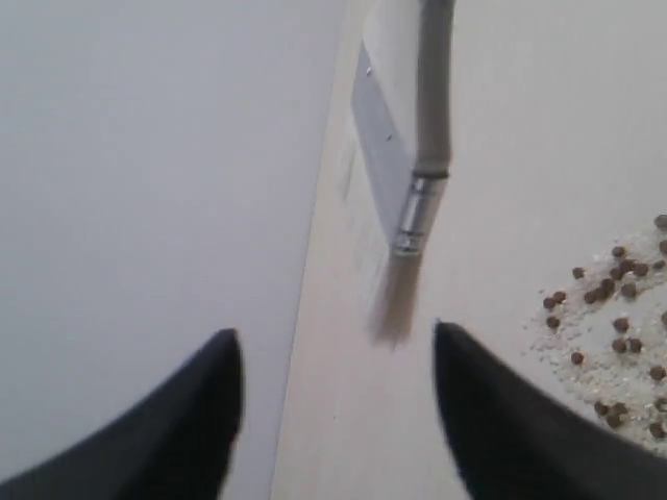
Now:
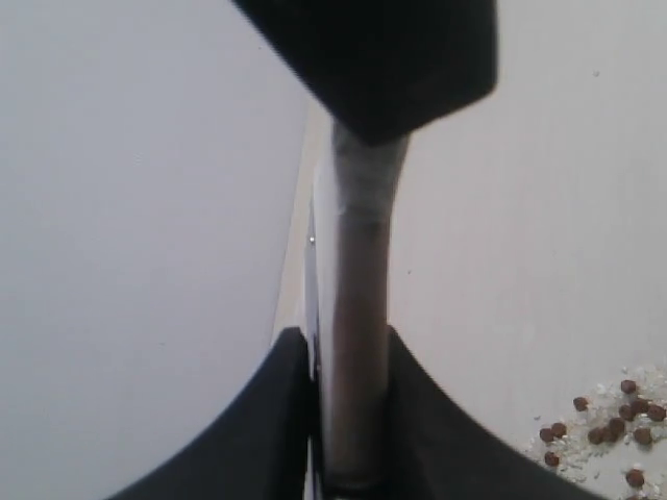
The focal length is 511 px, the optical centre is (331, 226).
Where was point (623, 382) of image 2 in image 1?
[614, 249]
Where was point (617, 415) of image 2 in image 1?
[608, 276]
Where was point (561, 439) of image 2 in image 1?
[561, 303]
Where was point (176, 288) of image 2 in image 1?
[221, 219]
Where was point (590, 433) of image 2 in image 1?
[585, 295]
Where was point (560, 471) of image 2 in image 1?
[559, 330]
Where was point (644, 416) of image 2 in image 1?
[630, 273]
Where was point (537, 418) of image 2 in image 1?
[541, 291]
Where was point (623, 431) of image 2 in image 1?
[613, 289]
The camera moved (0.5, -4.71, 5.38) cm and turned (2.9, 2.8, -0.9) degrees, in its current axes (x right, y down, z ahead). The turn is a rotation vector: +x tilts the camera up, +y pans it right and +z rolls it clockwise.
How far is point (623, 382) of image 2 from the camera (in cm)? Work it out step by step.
In image 1: (614, 249)
Lens distortion: small
Without the rotation = (614, 249) rotated by (-2.9, -2.8, 0.9) degrees = (583, 278)
Shift in y = 278 - 382 = -104 px
Pixels from centre = 278 - 226 = 52 px
Depth = (focal length × move down - pixels from centre × move ahead) / shift = (511 × (-4.71) - 52 × 5.38) / (-104) = (-2406.81 - 279.76) / (-104) = -2686.57 / (-104) = 25.8 cm
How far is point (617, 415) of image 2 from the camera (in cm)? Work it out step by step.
In image 1: (608, 276)
Lens distortion: small
Without the rotation = (608, 276) rotated by (-2.9, -2.8, 0.9) degrees = (577, 305)
Shift in y = 305 - 415 = -110 px
Pixels from centre = 305 - 226 = 79 px
Depth = (focal length × move down - pixels from centre × move ahead) / shift = (511 × (-4.71) - 79 × 5.38) / (-110) = (-2406.81 - 425.02) / (-110) = -2831.83 / (-110) = 25.7 cm
